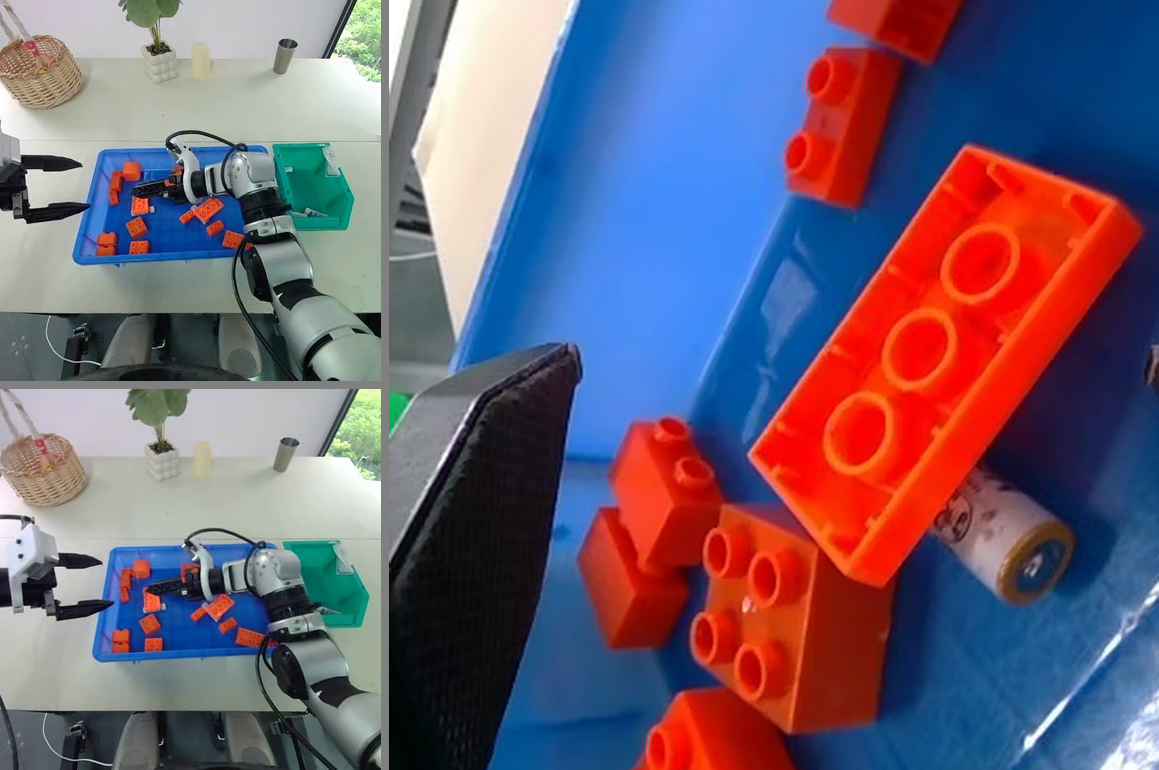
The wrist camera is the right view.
> Actual length of the long orange brick at column 949, row 363, please.
I'd put the long orange brick at column 949, row 363 at 6.3 centimeters.
> how far away is the long orange brick at column 949, row 363 from the camera in this shot
That's 11.8 centimeters.
> Do you know how wide the long orange brick at column 949, row 363 is?
About 3.1 centimeters.
